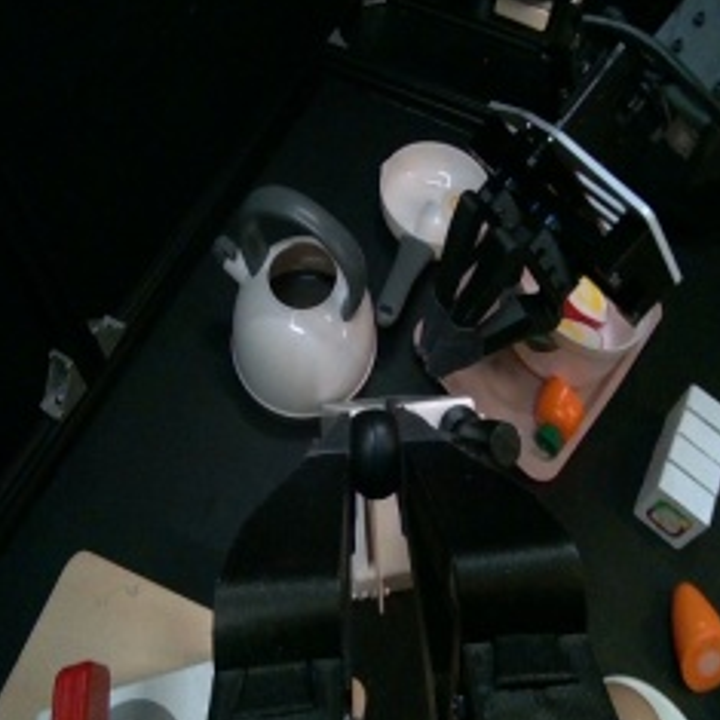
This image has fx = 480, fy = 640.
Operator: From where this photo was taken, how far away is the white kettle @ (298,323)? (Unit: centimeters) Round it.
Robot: Around 36 centimeters.
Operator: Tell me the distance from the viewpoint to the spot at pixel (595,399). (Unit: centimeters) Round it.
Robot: Around 40 centimeters.
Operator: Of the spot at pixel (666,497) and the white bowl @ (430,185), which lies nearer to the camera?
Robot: The spot at pixel (666,497).
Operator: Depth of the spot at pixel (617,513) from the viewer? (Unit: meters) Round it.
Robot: Around 0.37 meters.
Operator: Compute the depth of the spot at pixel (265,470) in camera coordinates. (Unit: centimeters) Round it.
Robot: Around 37 centimeters.
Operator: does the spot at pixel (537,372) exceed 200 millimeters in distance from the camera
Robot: Yes.
